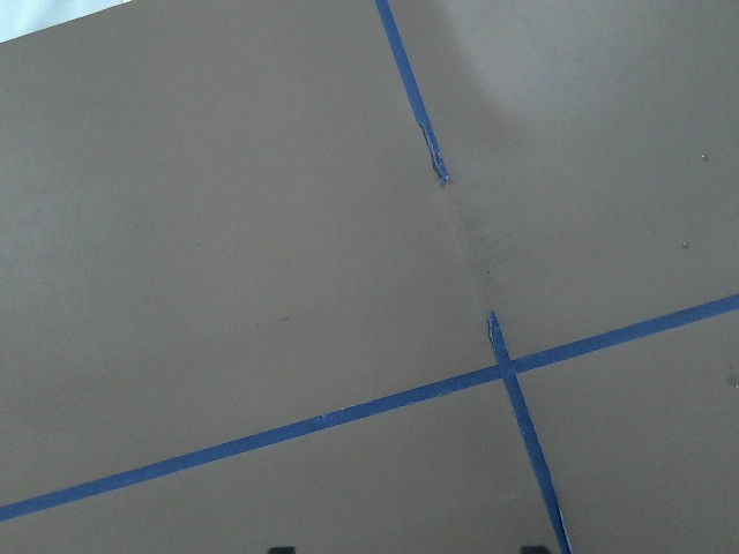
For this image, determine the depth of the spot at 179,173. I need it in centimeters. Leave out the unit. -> 43.7
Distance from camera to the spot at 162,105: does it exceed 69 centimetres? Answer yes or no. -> no
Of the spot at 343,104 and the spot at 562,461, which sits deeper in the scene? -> spot at 343,104
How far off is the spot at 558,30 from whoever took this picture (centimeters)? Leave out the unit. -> 43.3
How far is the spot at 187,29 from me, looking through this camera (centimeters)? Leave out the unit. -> 46.6
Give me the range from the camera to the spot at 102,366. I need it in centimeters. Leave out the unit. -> 40.8
